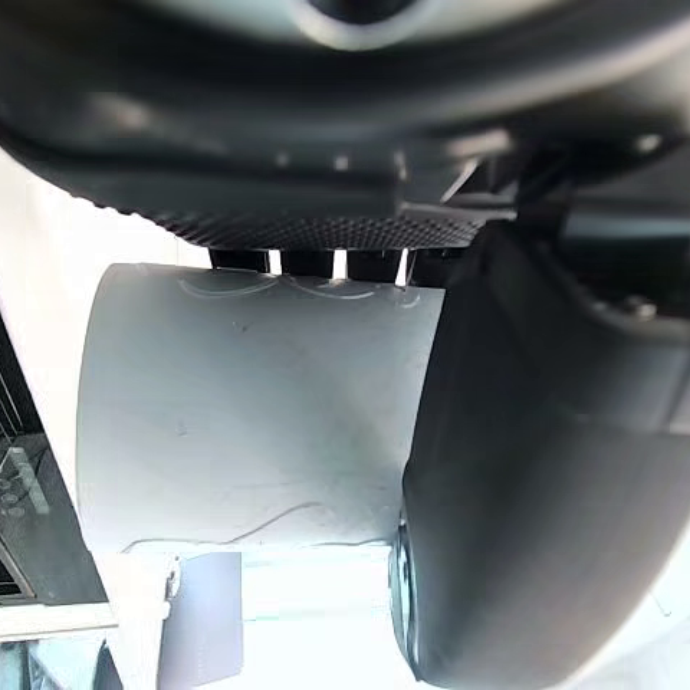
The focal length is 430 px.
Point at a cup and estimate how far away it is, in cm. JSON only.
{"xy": [245, 416], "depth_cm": 8.2}
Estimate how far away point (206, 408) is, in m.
0.082
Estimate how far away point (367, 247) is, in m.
0.083
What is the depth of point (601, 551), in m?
0.046
